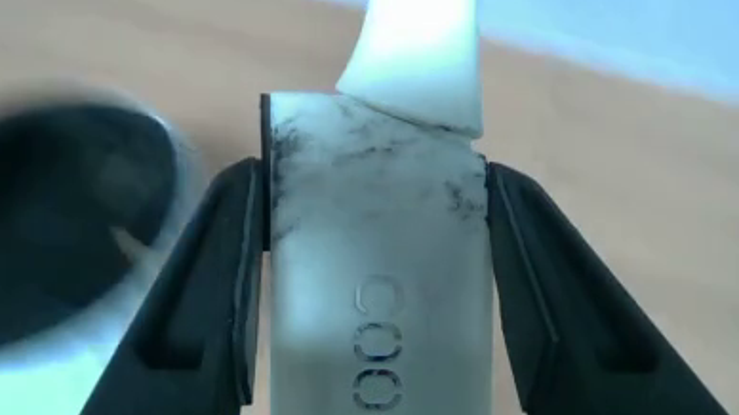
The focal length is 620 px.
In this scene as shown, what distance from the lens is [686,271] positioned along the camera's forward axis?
47.1 cm

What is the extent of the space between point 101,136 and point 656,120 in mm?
488

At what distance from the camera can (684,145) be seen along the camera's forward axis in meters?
0.563

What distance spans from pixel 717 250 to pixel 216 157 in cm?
39.8

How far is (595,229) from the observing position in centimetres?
49.3

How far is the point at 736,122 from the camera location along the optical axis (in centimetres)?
58.6

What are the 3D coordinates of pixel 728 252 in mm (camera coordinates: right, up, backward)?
(268, -33, -486)

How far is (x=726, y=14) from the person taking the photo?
531 millimetres

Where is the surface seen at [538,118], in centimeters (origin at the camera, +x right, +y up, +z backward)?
(15.1, 8.1, -57.6)

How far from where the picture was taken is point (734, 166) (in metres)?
0.548

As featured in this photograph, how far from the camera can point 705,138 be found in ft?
1.872

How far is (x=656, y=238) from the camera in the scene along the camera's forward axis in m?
0.490

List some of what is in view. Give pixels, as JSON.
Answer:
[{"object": "knife", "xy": [379, 315]}, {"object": "holder", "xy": [6, 296]}]
